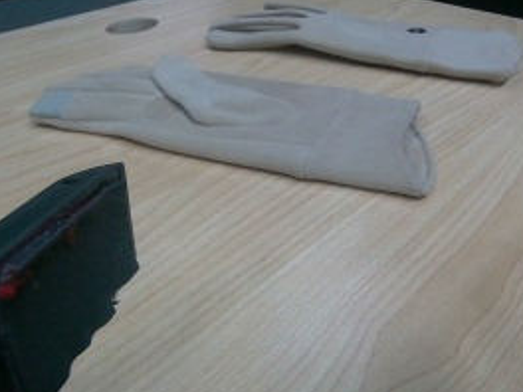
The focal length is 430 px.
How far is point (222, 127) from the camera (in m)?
0.257
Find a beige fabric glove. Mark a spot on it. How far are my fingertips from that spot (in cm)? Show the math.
Where the fingertips would meet: pixel (339, 195), depth: about 11.4 cm
Beige fabric glove: pixel (446, 52), depth: about 31.2 cm
Forward = object depth - fingertip depth = 31.2 - 11.4 = 19.8 cm
Right of the fingertips: about 9.5 cm
Down from the fingertips: about -9.1 cm
Distance = sqrt(forward^2 + right^2 + down^2) = sqrt(19.8^2 + 9.5^2 + (-9.1)^2) = 23.8 cm
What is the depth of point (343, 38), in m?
0.329
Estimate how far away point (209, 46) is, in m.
0.368
